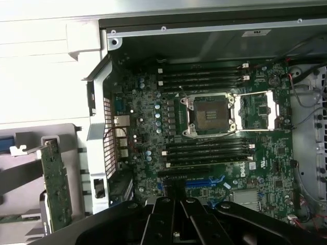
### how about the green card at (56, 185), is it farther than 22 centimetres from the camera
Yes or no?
yes

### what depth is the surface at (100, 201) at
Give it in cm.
roughly 20.3 centimetres

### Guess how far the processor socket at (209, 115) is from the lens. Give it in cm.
roughly 35.3 centimetres

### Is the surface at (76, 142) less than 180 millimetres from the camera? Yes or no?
no

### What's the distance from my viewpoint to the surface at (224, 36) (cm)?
roughly 25.2 centimetres

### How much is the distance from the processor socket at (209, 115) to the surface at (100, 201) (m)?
roughly 0.227 metres

